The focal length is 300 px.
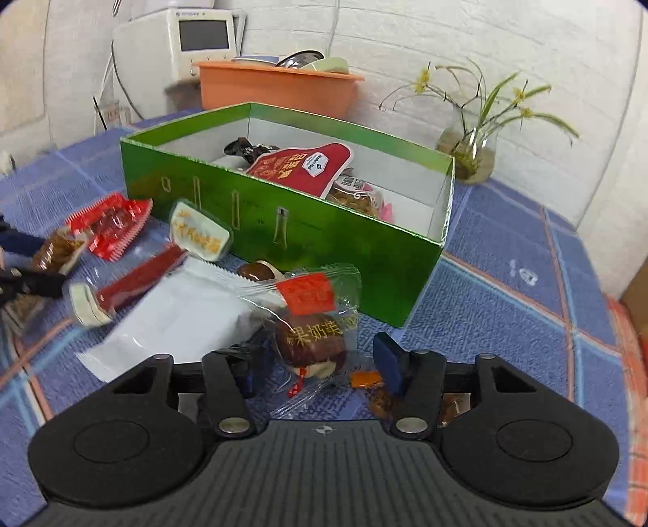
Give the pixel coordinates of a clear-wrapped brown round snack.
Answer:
(312, 345)

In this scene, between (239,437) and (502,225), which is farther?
(502,225)

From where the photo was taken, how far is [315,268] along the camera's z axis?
7.51 inches

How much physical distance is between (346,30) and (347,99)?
199mm

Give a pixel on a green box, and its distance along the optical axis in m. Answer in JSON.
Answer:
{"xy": [324, 243], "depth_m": 0.178}

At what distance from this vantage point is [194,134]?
0.298 metres

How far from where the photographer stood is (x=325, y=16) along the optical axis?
54.0 centimetres

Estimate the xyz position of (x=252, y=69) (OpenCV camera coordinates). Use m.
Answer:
(-0.119, -0.319, 0.413)

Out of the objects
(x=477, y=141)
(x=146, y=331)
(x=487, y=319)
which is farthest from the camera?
(x=477, y=141)

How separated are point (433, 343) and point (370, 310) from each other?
0.160 feet

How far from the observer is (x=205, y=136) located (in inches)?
12.43

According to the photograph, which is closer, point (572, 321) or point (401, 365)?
point (401, 365)

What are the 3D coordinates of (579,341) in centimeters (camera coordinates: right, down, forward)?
(24.4, 7.5, 20.5)

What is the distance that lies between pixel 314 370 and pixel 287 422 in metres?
0.067

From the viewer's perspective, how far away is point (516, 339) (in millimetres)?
200

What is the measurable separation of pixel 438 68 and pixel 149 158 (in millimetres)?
566

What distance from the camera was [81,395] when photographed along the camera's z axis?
0.368 feet

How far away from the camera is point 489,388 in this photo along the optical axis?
0.213 ft

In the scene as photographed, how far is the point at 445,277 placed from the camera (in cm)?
24.7
